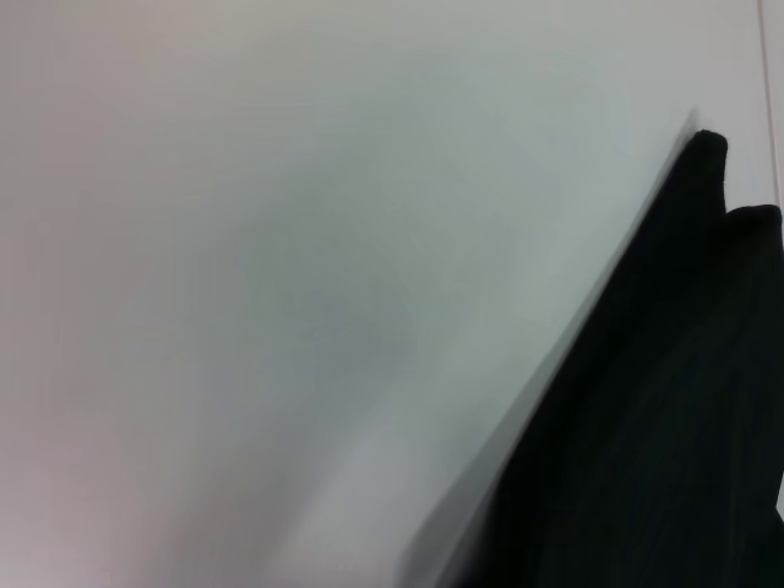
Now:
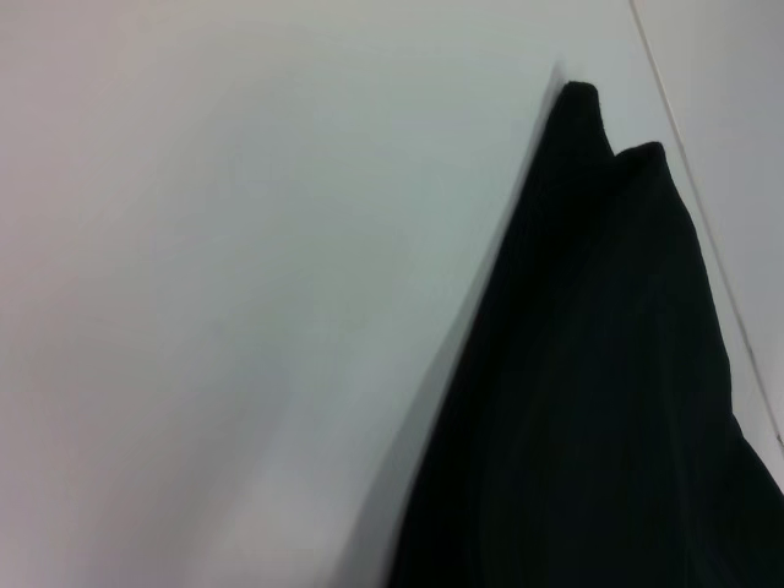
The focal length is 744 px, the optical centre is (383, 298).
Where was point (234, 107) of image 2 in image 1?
[420, 86]
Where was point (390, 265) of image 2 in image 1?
[512, 269]
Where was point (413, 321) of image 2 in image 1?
[520, 329]
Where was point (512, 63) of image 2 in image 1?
[655, 101]
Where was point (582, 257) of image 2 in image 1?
[686, 304]
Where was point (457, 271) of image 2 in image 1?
[566, 290]
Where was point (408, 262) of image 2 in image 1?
[528, 271]
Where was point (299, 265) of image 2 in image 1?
[439, 249]
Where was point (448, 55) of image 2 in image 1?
[603, 81]
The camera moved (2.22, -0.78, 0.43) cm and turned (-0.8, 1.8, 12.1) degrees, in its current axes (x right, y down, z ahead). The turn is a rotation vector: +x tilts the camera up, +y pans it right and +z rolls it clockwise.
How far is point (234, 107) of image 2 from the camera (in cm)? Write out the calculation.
In image 1: (420, 86)
Lens distortion: small
Corrected for the turn = (420, 86) rotated by (0.8, -1.8, -12.1) degrees = (350, 74)
Disparity in x = 350 - 234 = 116 px
Pixels from centre = 350 - 383 = -33 px
Depth = (focal length * move right - pixels from centre * move ahead) / disparity = (744 * 2.22 - (-33) * 0.43) / 116 = (1651.68 - (-14.19)) / 116 = 1665.87 / 116 = 14.4 cm
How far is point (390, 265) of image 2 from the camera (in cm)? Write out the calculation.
In image 1: (512, 269)
Lens distortion: small
Corrected for the turn = (512, 269) rotated by (0.8, -1.8, -12.1) degrees = (478, 235)
Disparity in x = 478 - 390 = 88 px
Pixels from centre = 478 - 383 = 95 px
Depth = (focal length * move right - pixels from centre * move ahead) / disparity = (744 * 2.22 - 95 * 0.43) / 88 = (1651.68 - 40.85) / 88 = 1610.83 / 88 = 18.3 cm
